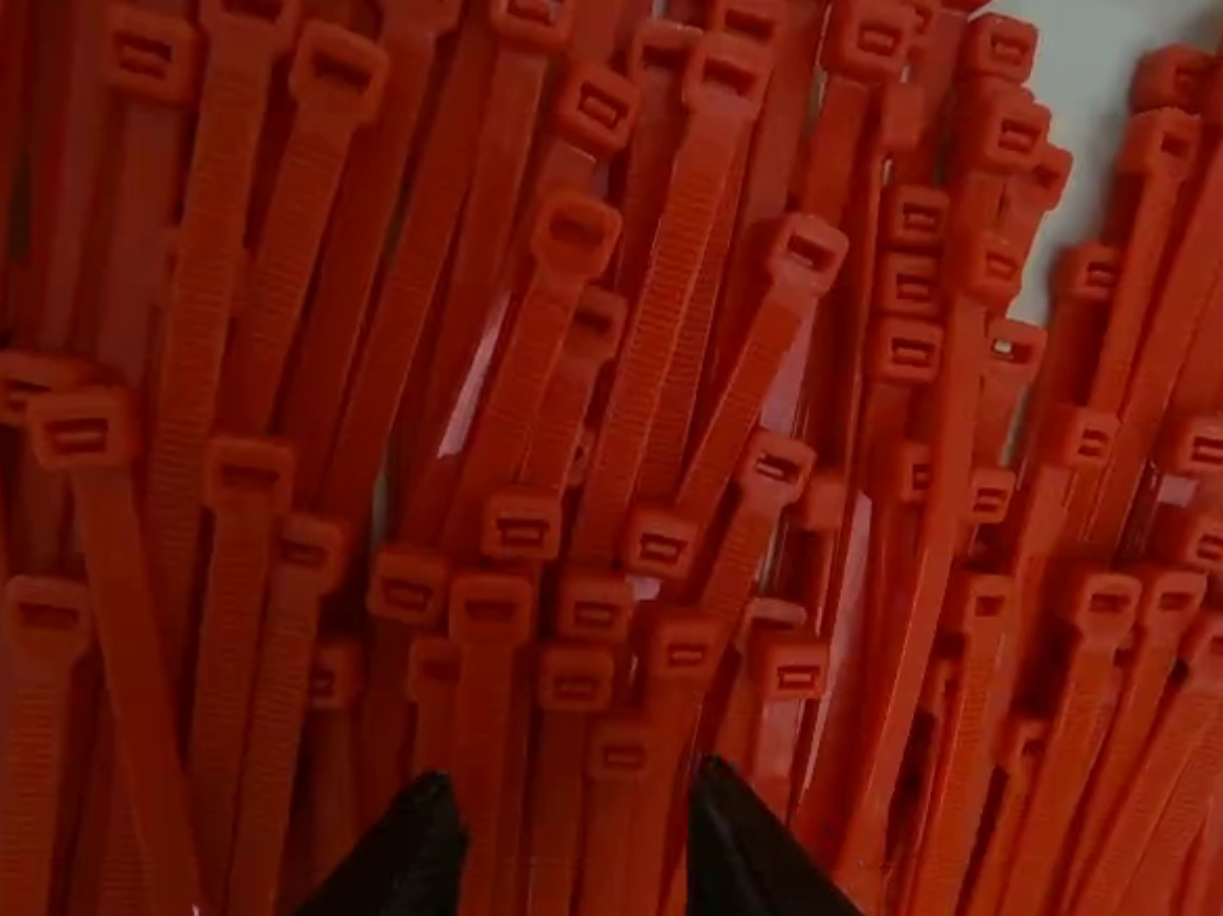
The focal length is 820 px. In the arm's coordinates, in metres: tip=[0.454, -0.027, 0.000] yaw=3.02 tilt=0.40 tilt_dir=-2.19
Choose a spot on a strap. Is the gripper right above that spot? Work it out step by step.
Strap: pixel (82, 429)
Spot straight below the gripper: (561, 772)
Offset right in the picture ~ -0.051 m
Offset up in the picture ~ 0.044 m
Picture right, in the arm's axes = (cos(yaw), sin(yaw)) = (cos(3.02), sin(3.02)) = (-0.993, 0.121)
Picture up, in the arm's axes = (-sin(yaw), cos(yaw)) = (-0.121, -0.993)
Move = offset right * picture right + offset up * picture up = -0.051 * (-0.993, 0.121) + 0.044 * (-0.121, -0.993) = (0.045, -0.050) m
Goal = tip + move = (0.454, -0.027) + (0.045, -0.050) = (0.499, -0.077) m
Distance to move = sqrt(0.045**2 + (-0.050)**2) = 0.067 m
Lined up (within 0.02 m)? 0.067 >= 0.02, so no
